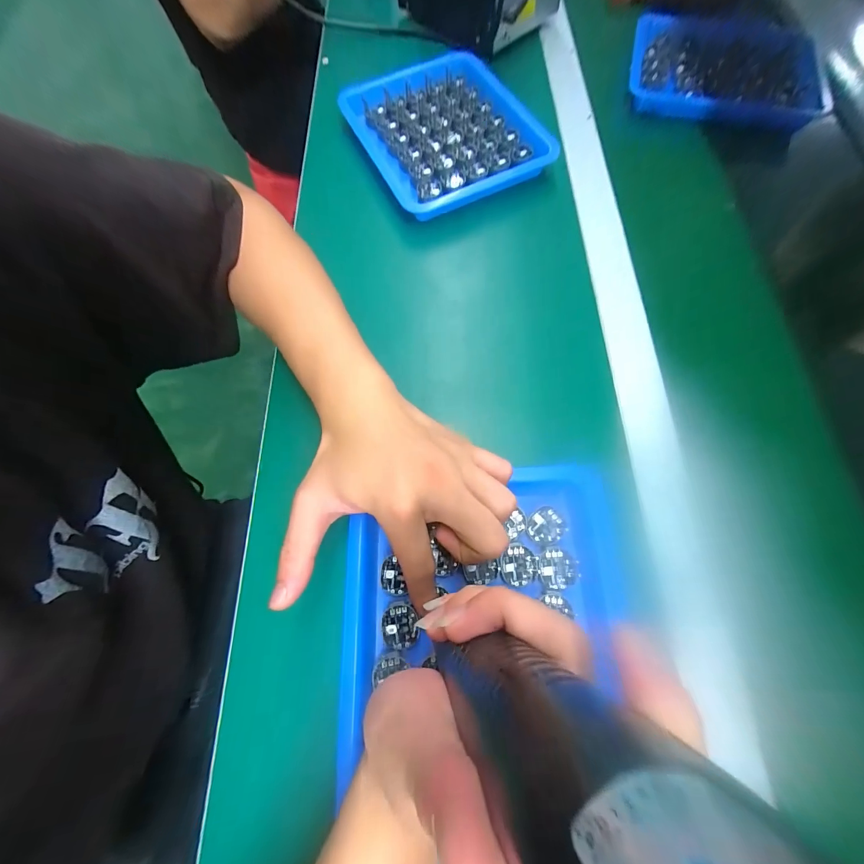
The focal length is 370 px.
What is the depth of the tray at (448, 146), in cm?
42.1
